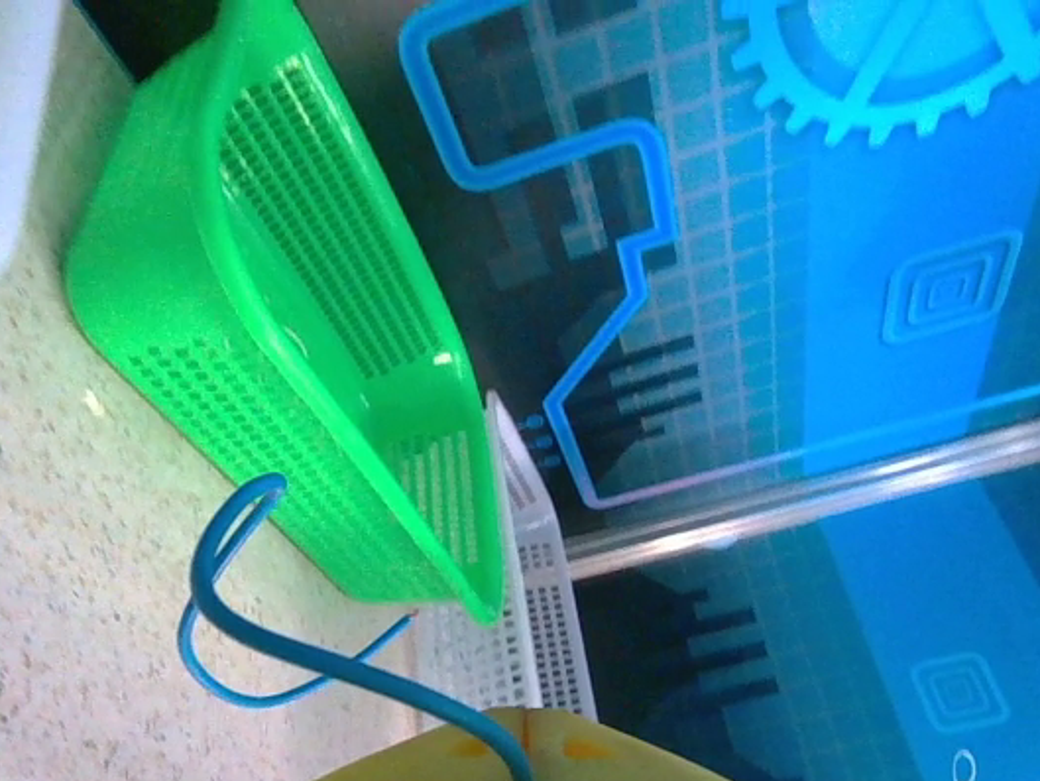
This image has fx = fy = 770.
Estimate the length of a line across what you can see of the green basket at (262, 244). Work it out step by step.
Physical span ≈ 32.8 cm
Edge pixels: (147, 82), (407, 601)
Span in the image = √((407 - 147)² + (601 - 82)²) = 580 px
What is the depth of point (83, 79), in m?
0.382
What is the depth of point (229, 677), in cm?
37.0
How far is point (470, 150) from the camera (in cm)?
53.4
